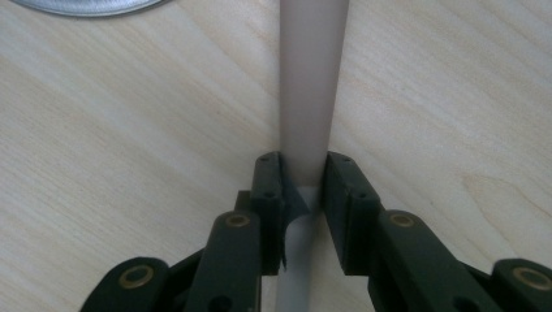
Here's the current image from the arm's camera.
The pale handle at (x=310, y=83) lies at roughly 8.4cm from the camera.
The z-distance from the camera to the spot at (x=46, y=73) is 11.7cm.
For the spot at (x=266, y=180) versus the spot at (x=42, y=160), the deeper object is the spot at (x=42, y=160).
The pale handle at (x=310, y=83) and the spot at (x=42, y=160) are 12.1cm apart.
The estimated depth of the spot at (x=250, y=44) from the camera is 11.3cm.
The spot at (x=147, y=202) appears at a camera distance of 12.3cm.
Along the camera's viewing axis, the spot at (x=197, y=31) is 11.3cm out.
